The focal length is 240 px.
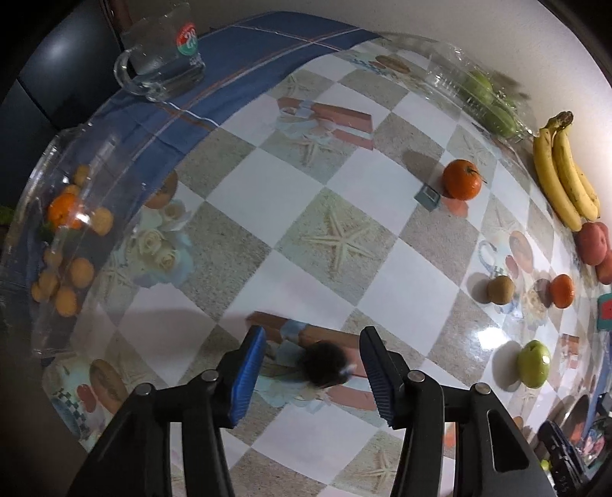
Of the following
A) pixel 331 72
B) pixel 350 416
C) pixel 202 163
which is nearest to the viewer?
pixel 350 416

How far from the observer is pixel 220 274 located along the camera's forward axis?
148 millimetres

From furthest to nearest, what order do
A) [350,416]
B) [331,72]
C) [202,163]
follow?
[331,72]
[202,163]
[350,416]

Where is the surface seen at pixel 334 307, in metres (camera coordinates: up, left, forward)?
(-0.025, -0.016, 0.149)

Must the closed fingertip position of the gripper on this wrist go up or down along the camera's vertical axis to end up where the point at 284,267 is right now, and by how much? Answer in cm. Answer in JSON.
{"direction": "up", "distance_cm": 3.6}

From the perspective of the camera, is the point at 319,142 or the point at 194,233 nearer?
the point at 194,233

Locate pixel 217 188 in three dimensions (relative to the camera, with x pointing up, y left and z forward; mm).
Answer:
(61, 71, 161)

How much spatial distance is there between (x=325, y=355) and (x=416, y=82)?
33.8 centimetres

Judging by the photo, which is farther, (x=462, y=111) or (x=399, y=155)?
(x=462, y=111)

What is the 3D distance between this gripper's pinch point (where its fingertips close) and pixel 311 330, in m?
0.015

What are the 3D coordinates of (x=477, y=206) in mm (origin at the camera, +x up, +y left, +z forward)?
(60, -160, 177)

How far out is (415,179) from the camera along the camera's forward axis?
6.92 inches

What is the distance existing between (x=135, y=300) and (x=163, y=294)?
0.028 metres

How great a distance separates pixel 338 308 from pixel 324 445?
0.099m

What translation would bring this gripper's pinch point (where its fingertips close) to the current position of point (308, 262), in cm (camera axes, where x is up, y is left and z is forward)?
(3.9, 0.1, 2.4)

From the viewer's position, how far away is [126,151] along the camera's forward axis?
16.4 centimetres

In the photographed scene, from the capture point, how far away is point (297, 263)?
154 mm

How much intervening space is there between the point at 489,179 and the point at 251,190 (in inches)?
9.52

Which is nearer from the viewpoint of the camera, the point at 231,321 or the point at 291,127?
the point at 231,321

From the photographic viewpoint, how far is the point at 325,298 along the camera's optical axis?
150 millimetres

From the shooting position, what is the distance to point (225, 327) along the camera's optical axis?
0.463 ft

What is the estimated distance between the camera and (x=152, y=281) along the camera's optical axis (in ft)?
0.469

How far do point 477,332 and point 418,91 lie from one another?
0.910 feet

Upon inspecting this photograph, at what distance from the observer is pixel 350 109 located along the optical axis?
0.612 ft

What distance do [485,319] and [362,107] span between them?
22.7cm

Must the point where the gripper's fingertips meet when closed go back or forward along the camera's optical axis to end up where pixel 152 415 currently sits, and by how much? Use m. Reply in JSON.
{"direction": "back", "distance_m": 0.078}

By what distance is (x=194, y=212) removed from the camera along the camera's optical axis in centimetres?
15.6
